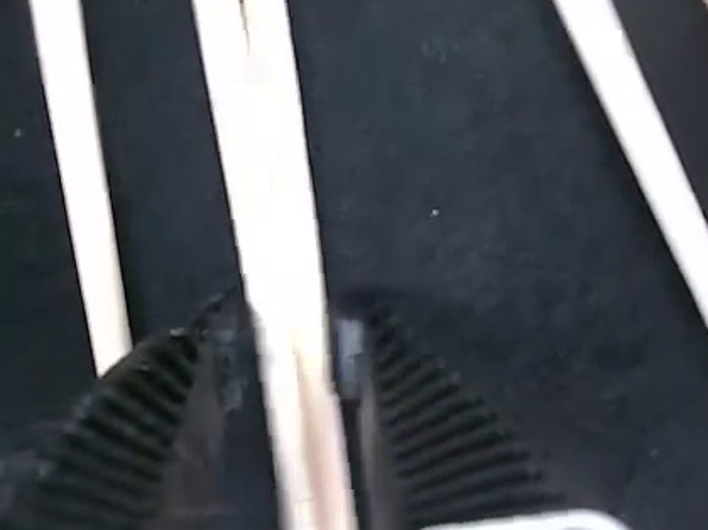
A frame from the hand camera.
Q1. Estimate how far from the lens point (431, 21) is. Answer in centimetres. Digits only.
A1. 10.9

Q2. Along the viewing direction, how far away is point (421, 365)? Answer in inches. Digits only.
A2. 4.4

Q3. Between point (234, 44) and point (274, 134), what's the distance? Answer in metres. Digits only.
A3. 0.015

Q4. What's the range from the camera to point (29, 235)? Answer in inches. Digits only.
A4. 4.8

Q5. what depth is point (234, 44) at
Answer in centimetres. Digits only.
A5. 11.1

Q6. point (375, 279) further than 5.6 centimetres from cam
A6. Yes.

